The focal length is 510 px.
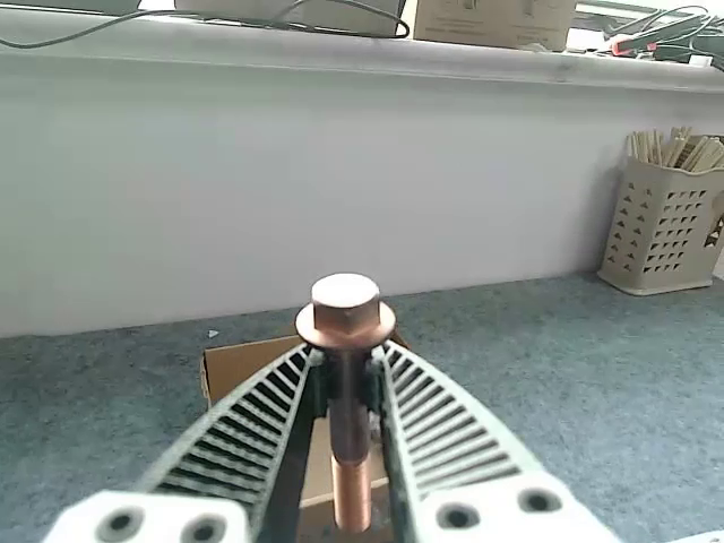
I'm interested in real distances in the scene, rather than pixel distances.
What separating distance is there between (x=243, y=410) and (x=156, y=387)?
349 millimetres

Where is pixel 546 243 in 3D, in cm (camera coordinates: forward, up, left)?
(63.7, 3.4, -23.1)

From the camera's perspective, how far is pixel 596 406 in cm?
43.1

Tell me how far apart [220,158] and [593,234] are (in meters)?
0.47

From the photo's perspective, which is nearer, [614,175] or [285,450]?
[285,450]

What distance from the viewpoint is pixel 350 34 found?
0.43 m

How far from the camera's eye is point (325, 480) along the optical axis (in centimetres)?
33.8

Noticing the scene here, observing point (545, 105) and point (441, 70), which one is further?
point (545, 105)

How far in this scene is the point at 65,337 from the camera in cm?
46.6

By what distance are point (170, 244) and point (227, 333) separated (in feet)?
0.32

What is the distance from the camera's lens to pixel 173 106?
16.79 inches

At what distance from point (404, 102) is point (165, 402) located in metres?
0.34

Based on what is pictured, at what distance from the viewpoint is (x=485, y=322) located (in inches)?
21.40

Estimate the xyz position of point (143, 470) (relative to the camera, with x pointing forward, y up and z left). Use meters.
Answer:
(0.338, -0.131, 0.144)

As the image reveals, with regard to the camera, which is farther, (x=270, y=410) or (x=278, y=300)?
(x=278, y=300)

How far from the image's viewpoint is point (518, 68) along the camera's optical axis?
50.2cm

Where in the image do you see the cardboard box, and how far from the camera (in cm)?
(232,367), 37.8 cm

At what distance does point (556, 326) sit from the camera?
21.65 inches
